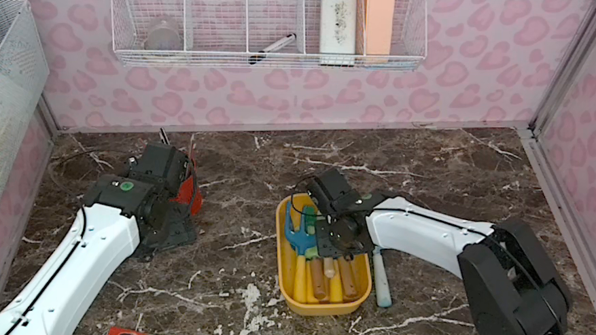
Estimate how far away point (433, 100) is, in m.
1.22
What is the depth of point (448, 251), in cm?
59.0
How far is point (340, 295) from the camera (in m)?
0.93
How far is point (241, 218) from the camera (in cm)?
107.6
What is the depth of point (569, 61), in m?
1.11
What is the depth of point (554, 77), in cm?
115.3
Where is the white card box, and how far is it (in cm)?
(338, 1), 93.5 cm
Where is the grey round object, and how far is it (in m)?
(163, 38), 0.990 m
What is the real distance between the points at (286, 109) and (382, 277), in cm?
48.1
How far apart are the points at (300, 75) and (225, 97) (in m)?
0.19
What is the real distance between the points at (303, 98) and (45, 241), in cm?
64.9
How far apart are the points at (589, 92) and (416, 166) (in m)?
0.39
